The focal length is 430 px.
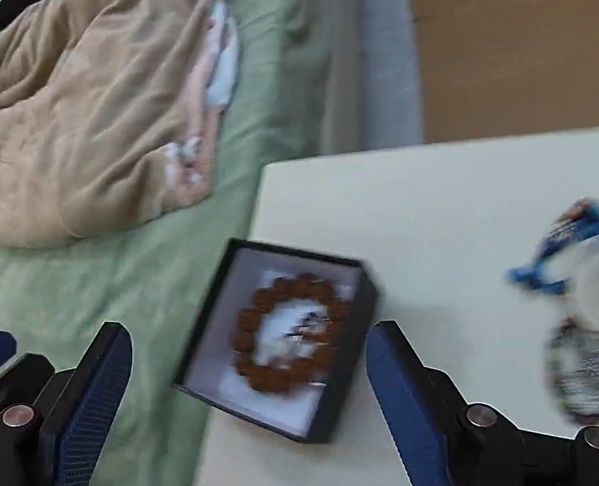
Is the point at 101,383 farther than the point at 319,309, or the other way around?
the point at 319,309

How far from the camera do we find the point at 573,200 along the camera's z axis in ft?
0.90

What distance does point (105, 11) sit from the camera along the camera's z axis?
54.6 cm

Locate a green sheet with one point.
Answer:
[128,269]

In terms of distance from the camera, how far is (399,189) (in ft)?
1.12

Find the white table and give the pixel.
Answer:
[465, 184]

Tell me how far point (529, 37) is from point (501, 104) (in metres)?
0.24

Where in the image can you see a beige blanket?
(100,101)

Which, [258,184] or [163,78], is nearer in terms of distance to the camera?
[258,184]

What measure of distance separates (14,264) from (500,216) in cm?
61.2

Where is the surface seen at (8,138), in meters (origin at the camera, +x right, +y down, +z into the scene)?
(-0.506, -0.181, 0.617)

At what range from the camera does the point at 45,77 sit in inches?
24.67

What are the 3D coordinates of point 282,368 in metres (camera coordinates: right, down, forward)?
(-0.010, 0.084, 0.283)

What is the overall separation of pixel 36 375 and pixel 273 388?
0.16 m

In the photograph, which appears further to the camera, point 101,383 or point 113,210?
point 113,210

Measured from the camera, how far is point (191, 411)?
33.3 cm

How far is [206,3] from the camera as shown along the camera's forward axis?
0.56 meters

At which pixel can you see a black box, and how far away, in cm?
(325, 390), 24.0 cm

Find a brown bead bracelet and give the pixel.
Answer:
(260, 305)

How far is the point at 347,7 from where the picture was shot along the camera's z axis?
0.89m

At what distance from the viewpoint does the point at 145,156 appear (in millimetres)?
431

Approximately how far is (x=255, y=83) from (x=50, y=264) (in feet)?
1.14
